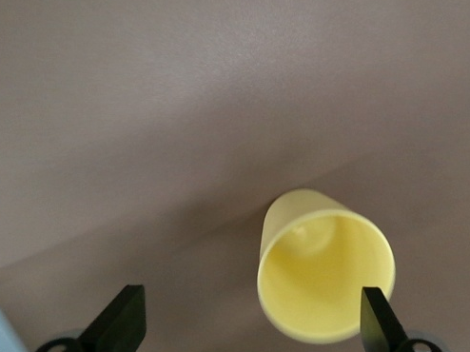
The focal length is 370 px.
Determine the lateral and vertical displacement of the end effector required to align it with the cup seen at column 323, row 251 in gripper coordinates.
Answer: 4.4 centimeters to the right and 2.1 centimeters down
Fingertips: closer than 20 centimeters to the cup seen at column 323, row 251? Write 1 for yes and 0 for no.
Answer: 1
